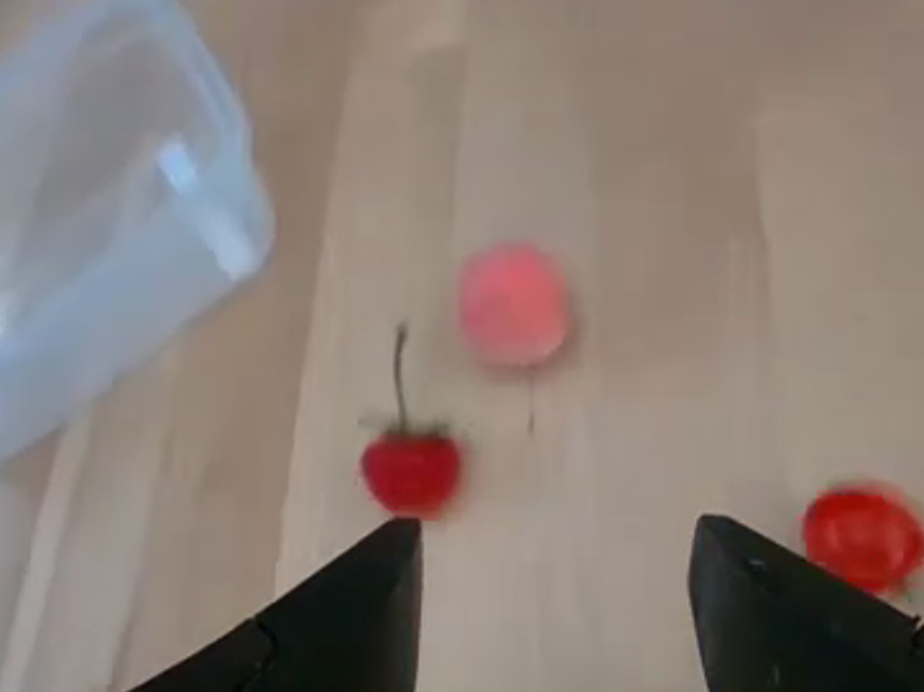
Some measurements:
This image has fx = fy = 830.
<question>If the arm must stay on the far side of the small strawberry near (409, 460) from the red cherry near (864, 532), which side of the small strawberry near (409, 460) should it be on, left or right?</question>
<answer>left</answer>
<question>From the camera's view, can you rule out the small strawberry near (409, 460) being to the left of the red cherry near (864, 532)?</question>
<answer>no</answer>
